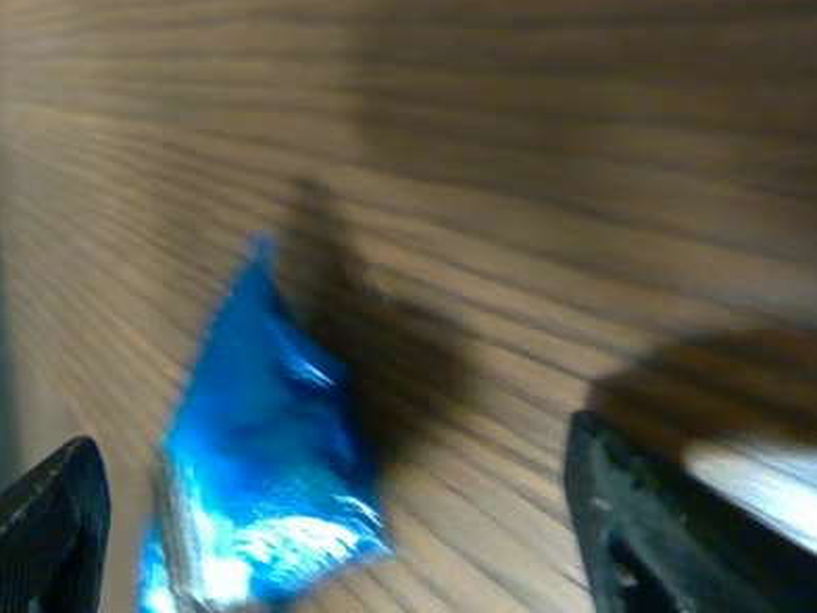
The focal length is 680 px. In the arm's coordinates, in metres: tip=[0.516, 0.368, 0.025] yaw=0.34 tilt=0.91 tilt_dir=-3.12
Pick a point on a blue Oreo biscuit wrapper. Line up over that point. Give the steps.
Blue Oreo biscuit wrapper: pixel (267, 518)
Spot straight below the gripper: (458, 425)
Offset right in the image ≈ -0.016 m
Offset up in the image ≈ -0.015 m
Image right, in the arm's axes = (cos(yaw), sin(yaw)) = (cos(0.34), sin(0.34)) = (0.943, 0.333)
Image up, in the arm's axes = (-sin(yaw), cos(yaw)) = (-0.333, 0.943)
Move = offset right × image right + offset up × image up = -0.016 × (0.943, 0.333) + (-0.015) × (-0.333, 0.943) = (-0.010, -0.019) m
Target = tip + move = (0.516, 0.368) + (-0.010, -0.019) = (0.506, 0.349) m
Length of the move = √((-0.010)² + (-0.019)²) = 0.021 m
Already lined up (within 0.02 m)? 0.021 ≥ 0.02, so no
